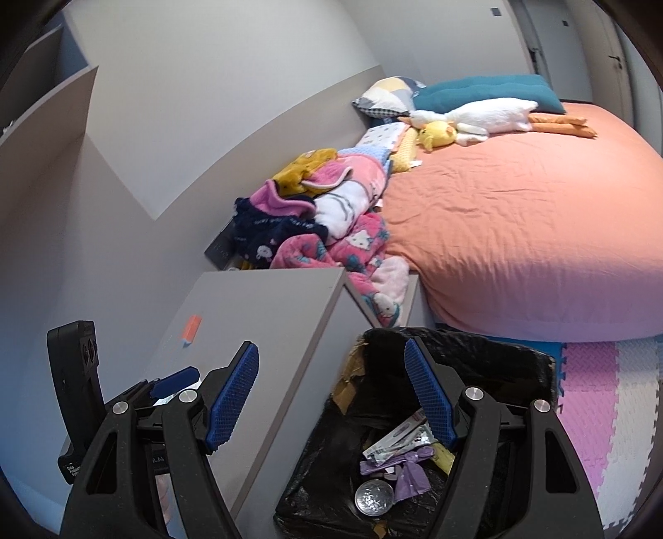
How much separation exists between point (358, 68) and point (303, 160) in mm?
1400

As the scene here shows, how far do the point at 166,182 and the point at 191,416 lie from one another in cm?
73.4

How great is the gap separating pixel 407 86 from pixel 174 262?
5.953 ft

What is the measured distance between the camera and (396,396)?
0.459m

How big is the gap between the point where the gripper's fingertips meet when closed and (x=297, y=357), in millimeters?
218

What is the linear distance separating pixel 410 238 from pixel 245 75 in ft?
3.003

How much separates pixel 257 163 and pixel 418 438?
954mm

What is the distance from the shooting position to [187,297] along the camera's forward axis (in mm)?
645

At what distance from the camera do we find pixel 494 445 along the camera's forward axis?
50 mm

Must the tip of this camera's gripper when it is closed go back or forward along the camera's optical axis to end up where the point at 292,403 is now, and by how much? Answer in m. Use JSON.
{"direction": "forward", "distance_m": 0.178}

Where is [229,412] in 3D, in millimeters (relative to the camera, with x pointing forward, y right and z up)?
(79, -38, -49)

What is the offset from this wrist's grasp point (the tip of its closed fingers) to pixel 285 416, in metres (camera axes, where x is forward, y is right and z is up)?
(0.165, -0.063, -0.142)

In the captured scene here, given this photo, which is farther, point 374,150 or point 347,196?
point 374,150

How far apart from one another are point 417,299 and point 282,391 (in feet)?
1.766

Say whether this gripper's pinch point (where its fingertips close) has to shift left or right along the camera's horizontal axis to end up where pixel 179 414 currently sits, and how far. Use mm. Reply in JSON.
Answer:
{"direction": "left", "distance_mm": 51}

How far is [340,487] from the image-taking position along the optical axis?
36.7 cm

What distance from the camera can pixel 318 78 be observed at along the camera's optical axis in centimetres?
110.5

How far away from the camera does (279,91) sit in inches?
35.19

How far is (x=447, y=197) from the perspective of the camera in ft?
2.729

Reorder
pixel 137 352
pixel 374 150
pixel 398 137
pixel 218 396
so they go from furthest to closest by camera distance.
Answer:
pixel 398 137 → pixel 374 150 → pixel 137 352 → pixel 218 396

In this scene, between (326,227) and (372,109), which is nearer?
(326,227)

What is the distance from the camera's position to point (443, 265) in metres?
0.693

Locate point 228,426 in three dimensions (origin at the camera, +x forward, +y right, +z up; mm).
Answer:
(76, -38, -54)

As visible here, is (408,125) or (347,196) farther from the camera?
(408,125)

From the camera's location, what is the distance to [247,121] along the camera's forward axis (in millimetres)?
780

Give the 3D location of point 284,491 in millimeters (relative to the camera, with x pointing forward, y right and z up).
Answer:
(278, -73, -320)

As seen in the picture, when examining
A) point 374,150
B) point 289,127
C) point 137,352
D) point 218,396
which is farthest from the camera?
point 374,150
